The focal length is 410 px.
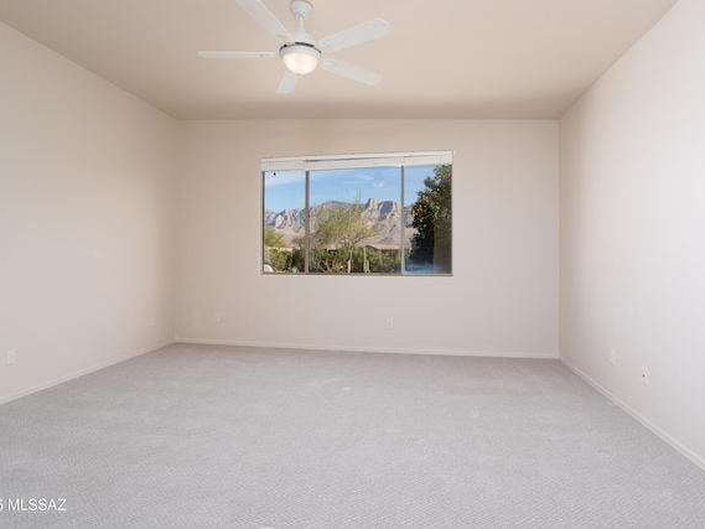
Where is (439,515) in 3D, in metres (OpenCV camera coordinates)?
(0.36, 1.05, 1.71)

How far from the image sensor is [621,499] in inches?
72.0

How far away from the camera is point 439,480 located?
199 centimetres

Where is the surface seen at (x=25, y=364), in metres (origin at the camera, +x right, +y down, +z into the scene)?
(-2.51, 0.77, 3.16)

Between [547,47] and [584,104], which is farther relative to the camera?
[584,104]

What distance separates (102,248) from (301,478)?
10.3 ft

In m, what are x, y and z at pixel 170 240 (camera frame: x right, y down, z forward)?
(-2.21, -0.29, 4.99)

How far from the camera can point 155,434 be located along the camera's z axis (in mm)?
2478

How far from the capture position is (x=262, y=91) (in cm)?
395

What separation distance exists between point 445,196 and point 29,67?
3.99 meters

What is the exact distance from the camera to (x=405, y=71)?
136 inches

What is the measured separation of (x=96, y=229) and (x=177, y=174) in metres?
1.53

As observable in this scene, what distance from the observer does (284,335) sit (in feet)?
16.3

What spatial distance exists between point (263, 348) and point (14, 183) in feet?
9.22

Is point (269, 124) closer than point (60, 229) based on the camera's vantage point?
No

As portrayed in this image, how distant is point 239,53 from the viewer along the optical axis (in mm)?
2554

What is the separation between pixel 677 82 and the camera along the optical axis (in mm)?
2464

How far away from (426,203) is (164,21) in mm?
3119

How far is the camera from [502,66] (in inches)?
132

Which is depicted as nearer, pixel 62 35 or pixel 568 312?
pixel 62 35

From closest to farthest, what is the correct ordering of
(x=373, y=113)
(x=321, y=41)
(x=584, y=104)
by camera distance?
(x=321, y=41)
(x=584, y=104)
(x=373, y=113)

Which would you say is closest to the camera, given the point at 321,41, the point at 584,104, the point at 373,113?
the point at 321,41

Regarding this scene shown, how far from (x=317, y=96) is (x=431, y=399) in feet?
9.82
